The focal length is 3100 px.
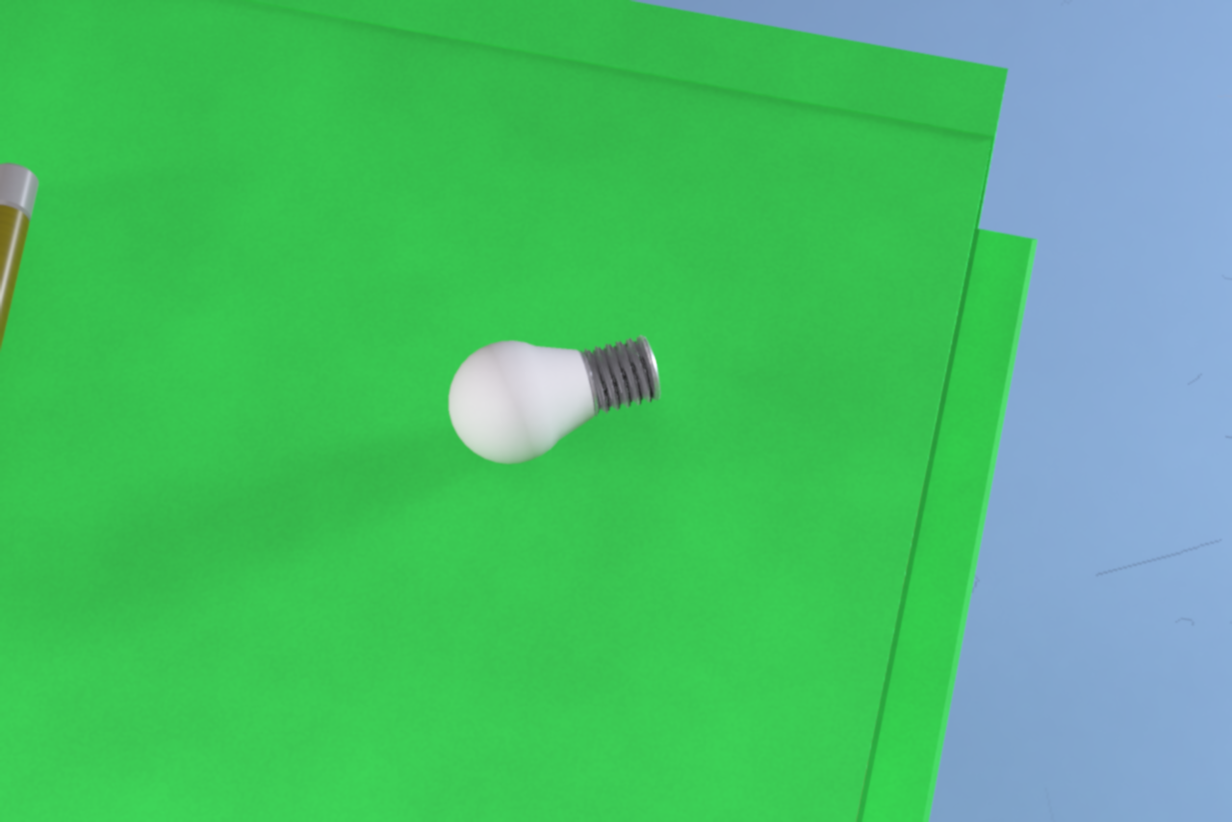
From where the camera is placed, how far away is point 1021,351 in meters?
1.03

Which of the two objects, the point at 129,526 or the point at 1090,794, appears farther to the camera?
the point at 1090,794

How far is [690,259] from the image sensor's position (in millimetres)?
558

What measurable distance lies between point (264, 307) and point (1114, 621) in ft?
1.62

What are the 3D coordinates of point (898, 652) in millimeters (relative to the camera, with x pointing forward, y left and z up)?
(539, -49, -42)

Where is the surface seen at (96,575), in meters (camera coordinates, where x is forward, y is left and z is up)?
(0.527, 0.088, -0.028)

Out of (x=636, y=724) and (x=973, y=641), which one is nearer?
(x=636, y=724)

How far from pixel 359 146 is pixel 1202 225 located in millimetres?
549

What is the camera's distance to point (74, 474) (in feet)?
1.76

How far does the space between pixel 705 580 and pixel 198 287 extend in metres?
0.11

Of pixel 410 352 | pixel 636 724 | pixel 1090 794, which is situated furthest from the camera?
pixel 1090 794

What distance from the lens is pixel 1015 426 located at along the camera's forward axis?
3.348ft

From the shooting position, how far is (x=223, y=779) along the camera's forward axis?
0.51 metres

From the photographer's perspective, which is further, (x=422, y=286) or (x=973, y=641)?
(x=973, y=641)

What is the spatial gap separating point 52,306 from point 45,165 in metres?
0.03

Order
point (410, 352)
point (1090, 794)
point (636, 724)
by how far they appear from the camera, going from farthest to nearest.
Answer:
1. point (1090, 794)
2. point (410, 352)
3. point (636, 724)

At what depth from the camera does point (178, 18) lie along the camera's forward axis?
0.58 m

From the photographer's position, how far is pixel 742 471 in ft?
1.76

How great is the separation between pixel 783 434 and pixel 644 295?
0.123 ft

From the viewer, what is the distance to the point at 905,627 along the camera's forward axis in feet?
1.78

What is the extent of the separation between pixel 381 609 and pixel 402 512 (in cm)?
1.9

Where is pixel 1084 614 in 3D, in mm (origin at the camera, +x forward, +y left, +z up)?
(987, -149, -65)

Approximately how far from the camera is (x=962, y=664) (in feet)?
3.21
